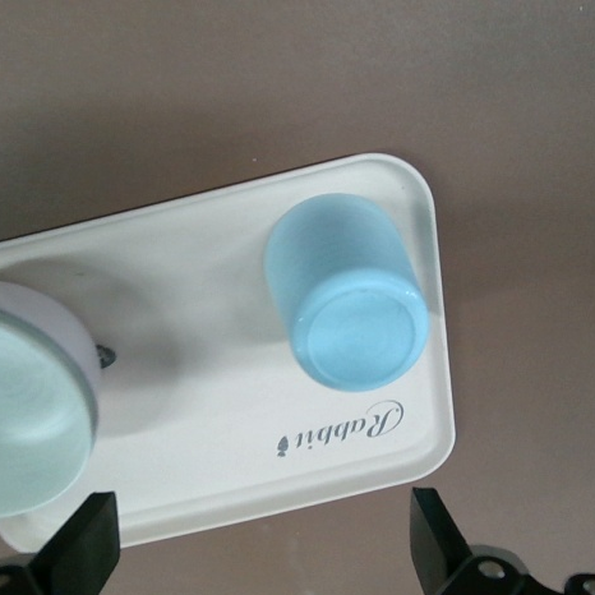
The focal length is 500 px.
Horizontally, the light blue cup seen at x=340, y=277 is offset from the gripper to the right.
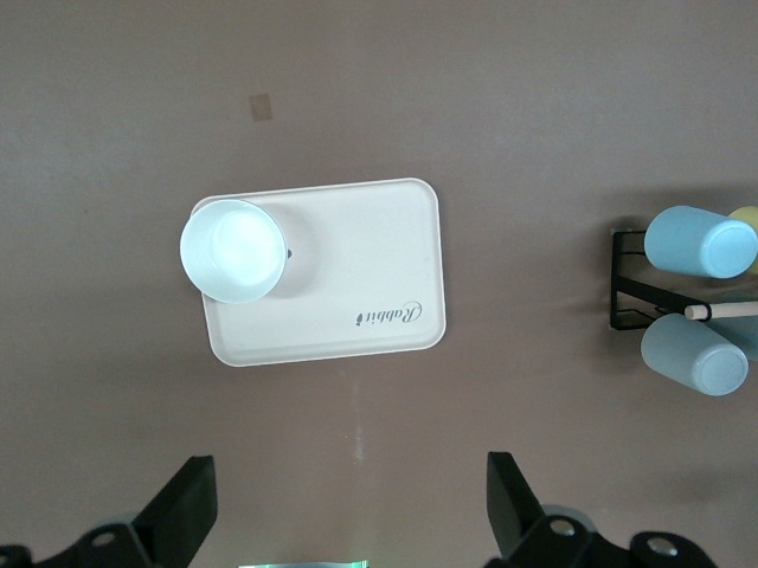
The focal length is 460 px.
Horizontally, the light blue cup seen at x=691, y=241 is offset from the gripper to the right.
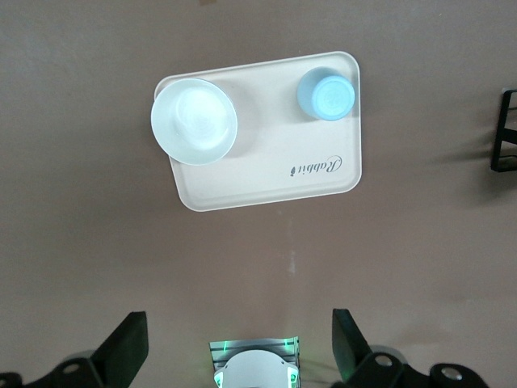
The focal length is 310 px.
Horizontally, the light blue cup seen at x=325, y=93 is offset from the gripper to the right.
